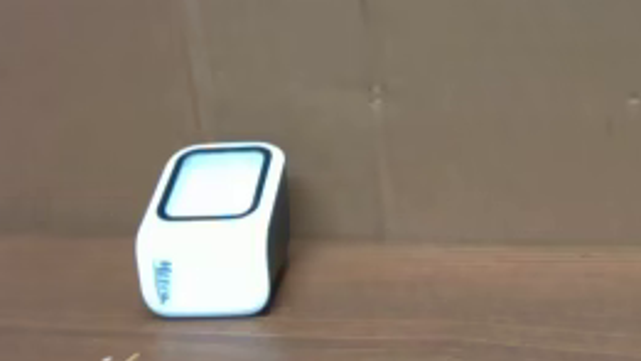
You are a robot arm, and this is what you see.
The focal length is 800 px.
Estimate how far from the lens the point at [182, 121] is. Answer in centimetres. Number only. Answer: 68.4
How far does the camera sit from the point at [175, 84] (centimetres)? Number only. Answer: 67.4
Has the point at [578, 325] got more than 30 cm of space between it and the camera? Answer: yes
Which one is closer up, the point at [45, 94] or the point at [165, 251]? Answer: point at [165, 251]
